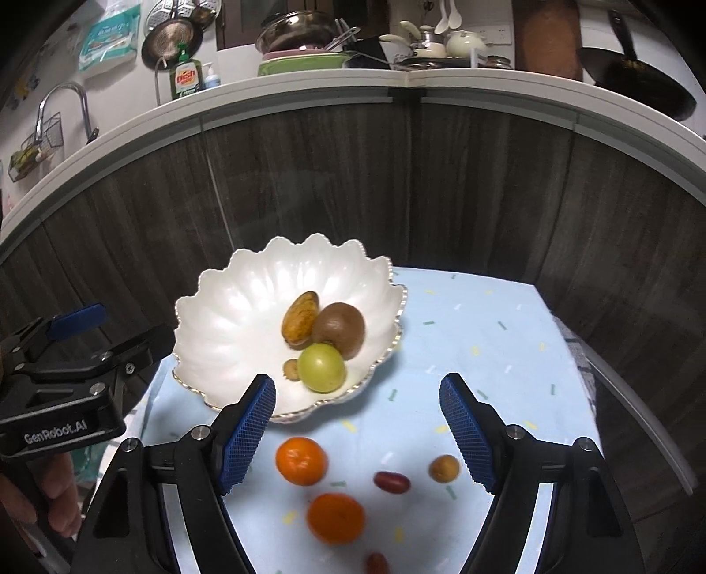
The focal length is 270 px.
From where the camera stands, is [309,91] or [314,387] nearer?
[314,387]

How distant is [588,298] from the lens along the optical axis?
0.312 meters

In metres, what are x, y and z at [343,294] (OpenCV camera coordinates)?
(-0.017, -0.014, 0.378)

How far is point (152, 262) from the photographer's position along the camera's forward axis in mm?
431

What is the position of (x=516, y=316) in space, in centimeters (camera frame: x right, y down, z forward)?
(22.6, 1.7, 33.7)

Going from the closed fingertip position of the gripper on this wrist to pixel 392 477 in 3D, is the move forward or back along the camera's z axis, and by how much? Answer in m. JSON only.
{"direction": "forward", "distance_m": 0.069}

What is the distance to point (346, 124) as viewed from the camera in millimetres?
467

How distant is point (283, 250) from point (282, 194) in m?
0.178

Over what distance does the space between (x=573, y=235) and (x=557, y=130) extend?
0.526 feet

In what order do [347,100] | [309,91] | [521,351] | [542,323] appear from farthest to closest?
[347,100]
[309,91]
[542,323]
[521,351]

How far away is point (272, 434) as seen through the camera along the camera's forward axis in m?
0.247

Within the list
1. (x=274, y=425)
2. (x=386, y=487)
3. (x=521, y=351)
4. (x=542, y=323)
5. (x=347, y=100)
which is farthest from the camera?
(x=347, y=100)

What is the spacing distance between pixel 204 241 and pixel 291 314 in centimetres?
31.1

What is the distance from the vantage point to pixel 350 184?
0.559 metres

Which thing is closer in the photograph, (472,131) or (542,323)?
(542,323)

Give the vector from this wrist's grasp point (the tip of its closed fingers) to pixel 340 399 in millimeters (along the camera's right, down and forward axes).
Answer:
(-14, 41, 84)

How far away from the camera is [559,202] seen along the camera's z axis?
1.007 ft

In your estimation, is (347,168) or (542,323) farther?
(347,168)

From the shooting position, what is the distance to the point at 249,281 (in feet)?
1.252

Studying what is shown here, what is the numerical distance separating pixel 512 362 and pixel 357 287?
8.86 inches

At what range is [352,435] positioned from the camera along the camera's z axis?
0.802 ft

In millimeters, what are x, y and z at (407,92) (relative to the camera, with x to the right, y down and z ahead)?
(113, -476, 466)

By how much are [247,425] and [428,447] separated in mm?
203

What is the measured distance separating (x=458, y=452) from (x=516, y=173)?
1.371ft

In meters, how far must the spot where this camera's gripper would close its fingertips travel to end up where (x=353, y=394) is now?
0.106

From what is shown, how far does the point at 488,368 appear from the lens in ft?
0.933

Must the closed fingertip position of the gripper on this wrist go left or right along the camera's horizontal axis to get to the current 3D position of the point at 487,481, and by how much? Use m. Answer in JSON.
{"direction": "right", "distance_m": 0.038}
